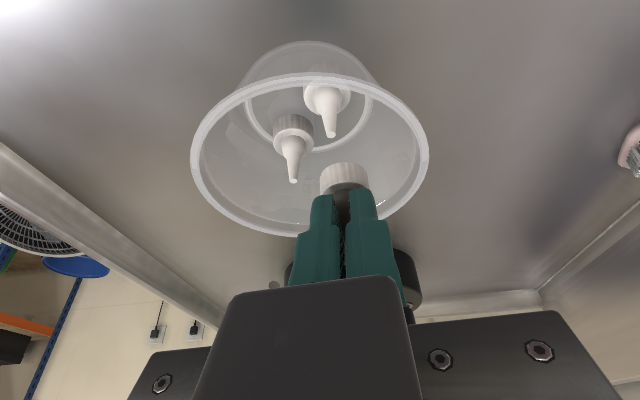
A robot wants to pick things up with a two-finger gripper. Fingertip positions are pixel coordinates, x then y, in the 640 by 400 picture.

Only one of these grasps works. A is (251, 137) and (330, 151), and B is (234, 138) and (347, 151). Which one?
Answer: A

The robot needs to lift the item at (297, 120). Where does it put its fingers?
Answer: [[255, 142], [329, 141]]

